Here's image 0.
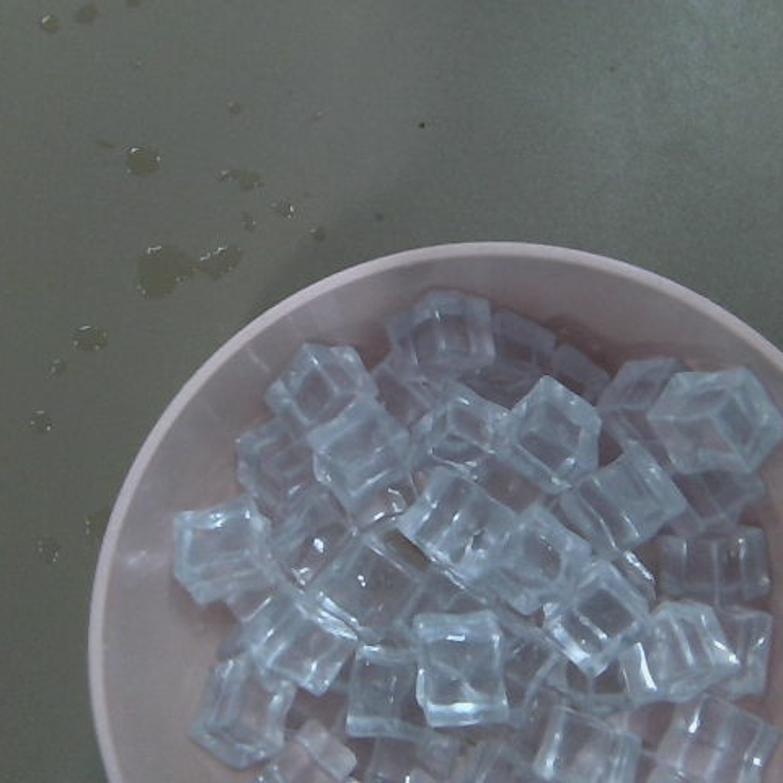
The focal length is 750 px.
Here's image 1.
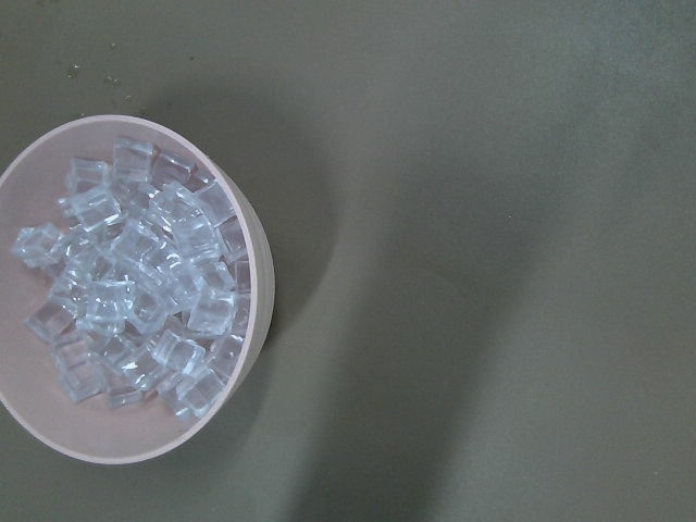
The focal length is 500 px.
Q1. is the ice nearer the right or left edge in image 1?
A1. left

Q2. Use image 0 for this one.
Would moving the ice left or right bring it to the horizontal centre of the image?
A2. left

